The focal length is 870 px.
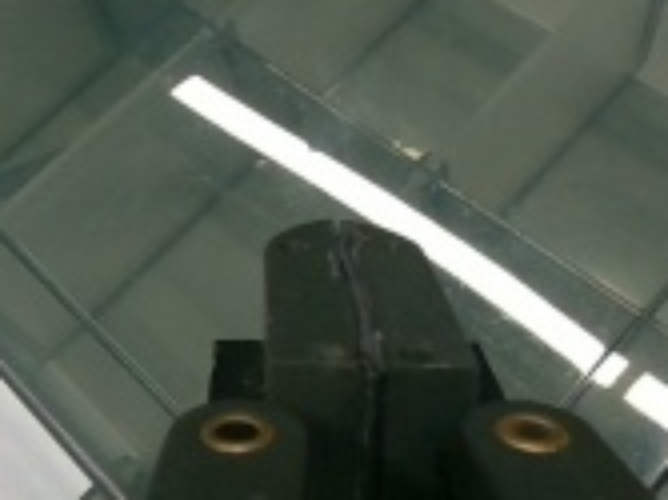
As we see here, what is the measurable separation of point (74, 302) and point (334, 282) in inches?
3.40

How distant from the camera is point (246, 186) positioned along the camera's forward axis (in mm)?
183

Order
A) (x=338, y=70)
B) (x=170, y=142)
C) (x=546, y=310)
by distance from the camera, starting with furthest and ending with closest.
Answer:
(x=338, y=70), (x=170, y=142), (x=546, y=310)

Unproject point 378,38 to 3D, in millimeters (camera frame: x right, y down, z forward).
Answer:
(9, -47, 195)

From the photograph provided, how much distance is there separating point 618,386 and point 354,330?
48mm

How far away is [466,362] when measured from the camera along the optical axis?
77 millimetres

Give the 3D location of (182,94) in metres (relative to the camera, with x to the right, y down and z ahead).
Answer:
(-0.027, -0.028, 0.154)

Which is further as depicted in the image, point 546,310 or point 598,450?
point 546,310

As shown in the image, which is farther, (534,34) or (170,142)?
(534,34)

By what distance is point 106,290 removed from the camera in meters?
0.171

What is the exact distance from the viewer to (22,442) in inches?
6.49

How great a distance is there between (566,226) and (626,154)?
0.066 feet

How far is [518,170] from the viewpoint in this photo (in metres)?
0.174

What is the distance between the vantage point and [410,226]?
0.442ft

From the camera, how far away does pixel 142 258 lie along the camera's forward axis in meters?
0.175

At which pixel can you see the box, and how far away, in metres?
(318, 26), 0.175 metres

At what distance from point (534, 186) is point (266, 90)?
5.8cm

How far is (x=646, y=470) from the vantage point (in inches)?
4.27
